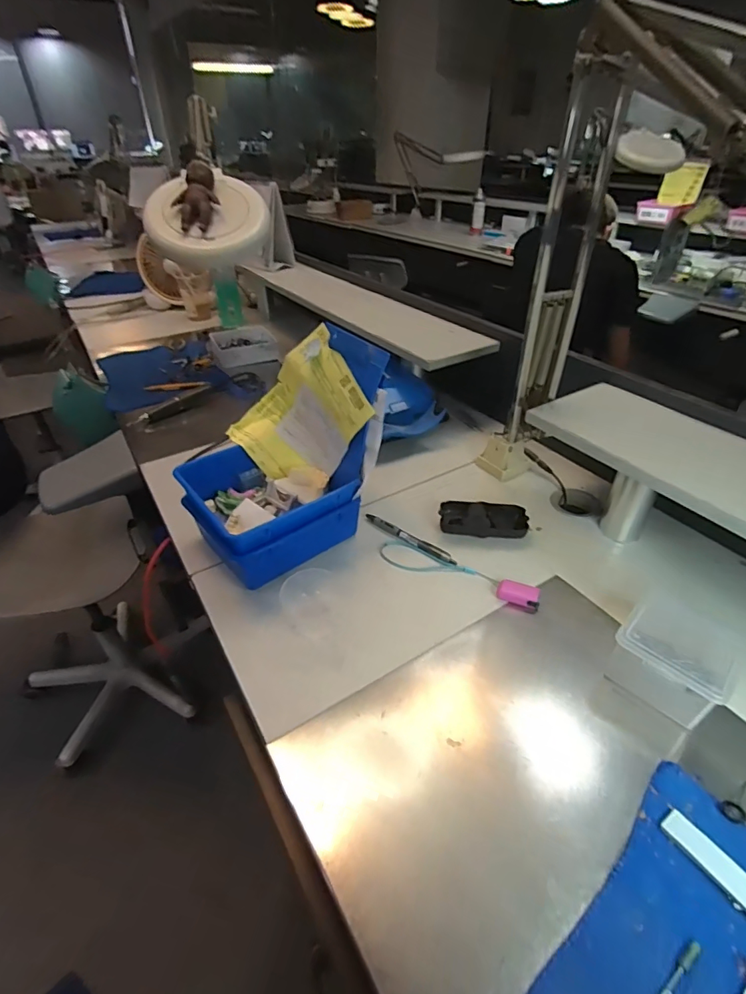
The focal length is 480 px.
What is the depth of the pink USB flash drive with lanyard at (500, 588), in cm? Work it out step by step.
Opposite edges: (379, 550), (539, 602)
Physical size parallel to the image plane ≈ 19.4 cm
Size in the image = √((539 − 379)² + (602 − 550)²) = 168 px
Distance from the camera = focal length × physical size ÷ size in the image = 480 × 19.4 ÷ 168 = 55.4 cm
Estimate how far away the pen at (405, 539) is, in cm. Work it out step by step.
Opposite edges: (365, 516), (457, 565)
Physical size parallel to the image plane ≈ 13.1 cm
Size in the image = √((457 − 365)² + (565 − 516)²) = 104 px
Distance from the camera = focal length × physical size ÷ size in the image = 480 × 13.1 ÷ 104 = 60.5 cm
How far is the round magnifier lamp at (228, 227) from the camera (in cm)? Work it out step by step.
Opposite edges: (142, 223), (271, 223)
Physical size parallel to the image plane ≈ 23.3 cm
Size in the image = 271 − 142 = 129 px
Distance from the camera = focal length × physical size ÷ size in the image = 480 × 23.3 ÷ 129 = 86.7 cm
